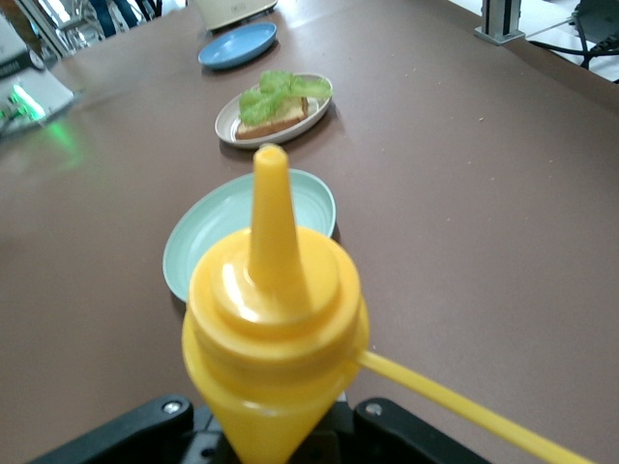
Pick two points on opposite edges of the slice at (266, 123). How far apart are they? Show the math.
Real size ≈ 12.0 cm
Edges: (238, 139), (307, 103)
Size in the image = √((307 - 238)² + (139 - 103)²) = 78 px
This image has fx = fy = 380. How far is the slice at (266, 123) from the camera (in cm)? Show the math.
Depth = focal length × real size / size in the image = 380 × 12.0 / 78 = 58.5 cm
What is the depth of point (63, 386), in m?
0.367
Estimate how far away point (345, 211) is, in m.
0.420
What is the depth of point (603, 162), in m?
0.362
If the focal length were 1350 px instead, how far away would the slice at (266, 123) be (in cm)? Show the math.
Depth = focal length × real size / size in the image = 1350 × 12.0 / 78 = 207.7 cm
